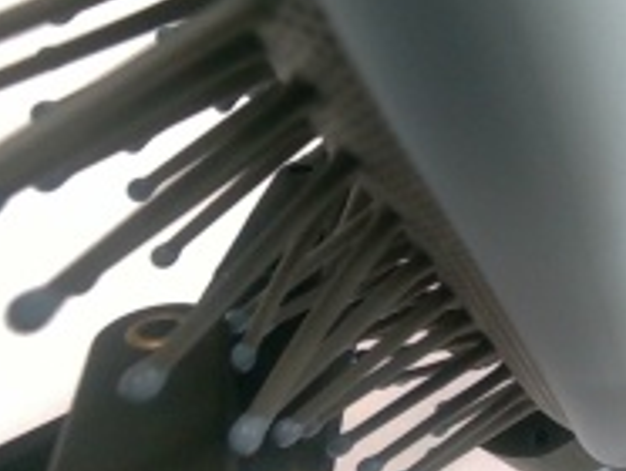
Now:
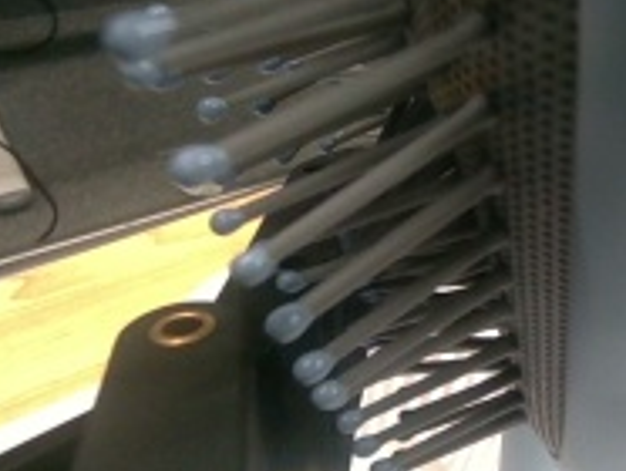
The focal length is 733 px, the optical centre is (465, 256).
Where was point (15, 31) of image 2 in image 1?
out of view
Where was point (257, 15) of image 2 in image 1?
moved
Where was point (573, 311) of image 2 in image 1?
moved
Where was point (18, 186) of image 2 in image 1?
out of view
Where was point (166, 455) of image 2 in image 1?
on the gripper
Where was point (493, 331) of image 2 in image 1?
moved
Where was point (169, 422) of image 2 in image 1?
on the gripper
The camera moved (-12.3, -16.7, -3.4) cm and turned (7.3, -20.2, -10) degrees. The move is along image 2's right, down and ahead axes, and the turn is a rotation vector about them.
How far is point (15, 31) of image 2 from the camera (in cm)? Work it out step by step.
Same point in image 1: out of view, so can't triangulate
Depth ≈ 156.8 cm
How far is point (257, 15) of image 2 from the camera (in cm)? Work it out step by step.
Same point in image 1: it moved, so can't triangulate
Depth ≈ 6.1 cm
